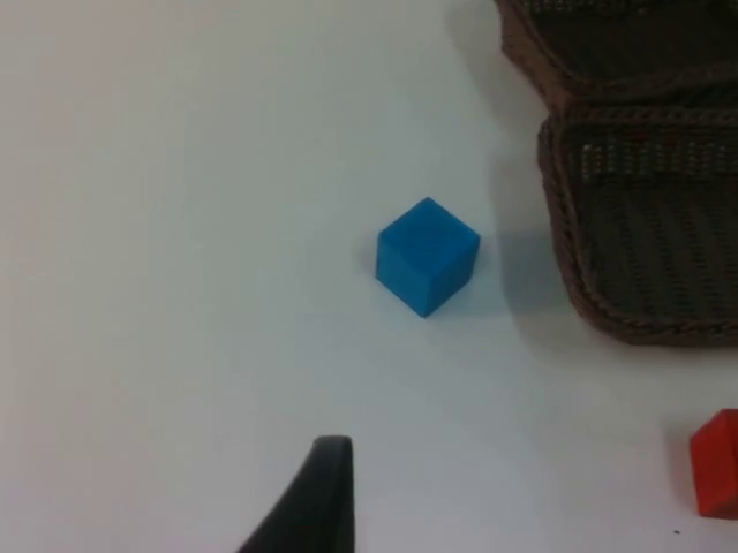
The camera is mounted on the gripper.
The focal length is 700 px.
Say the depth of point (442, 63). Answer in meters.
0.635 meters
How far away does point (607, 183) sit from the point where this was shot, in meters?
0.535 meters
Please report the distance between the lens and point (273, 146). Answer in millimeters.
570 millimeters
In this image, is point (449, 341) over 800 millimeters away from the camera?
No
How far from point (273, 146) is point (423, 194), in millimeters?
128 millimeters
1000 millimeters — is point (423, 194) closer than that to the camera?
Yes
